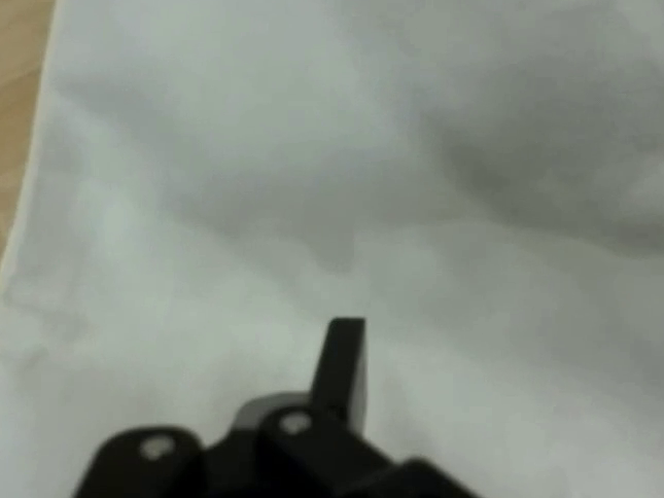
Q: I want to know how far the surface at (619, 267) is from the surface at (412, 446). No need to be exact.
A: 76 millimetres.
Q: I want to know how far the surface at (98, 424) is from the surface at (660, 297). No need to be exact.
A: 140 millimetres.
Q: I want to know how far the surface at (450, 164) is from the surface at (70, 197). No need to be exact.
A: 93 millimetres.
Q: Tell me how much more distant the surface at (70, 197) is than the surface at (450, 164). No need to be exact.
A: 39 millimetres.
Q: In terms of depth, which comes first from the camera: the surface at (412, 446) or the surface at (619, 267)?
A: The surface at (619, 267).
